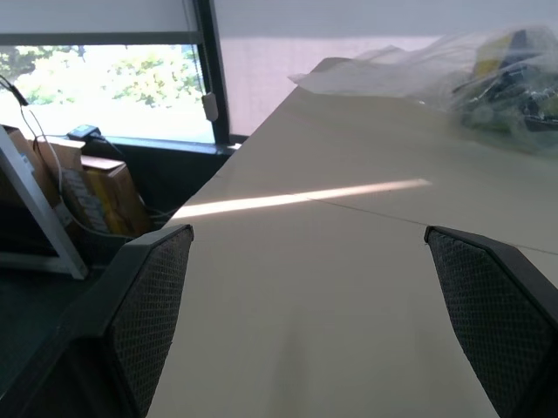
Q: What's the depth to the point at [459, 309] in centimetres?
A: 8.5 centimeters.
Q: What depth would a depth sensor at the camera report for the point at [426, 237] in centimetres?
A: 10.5 centimeters.
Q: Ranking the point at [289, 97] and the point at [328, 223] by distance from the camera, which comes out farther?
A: The point at [289, 97].
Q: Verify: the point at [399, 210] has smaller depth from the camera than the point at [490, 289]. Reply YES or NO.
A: NO.
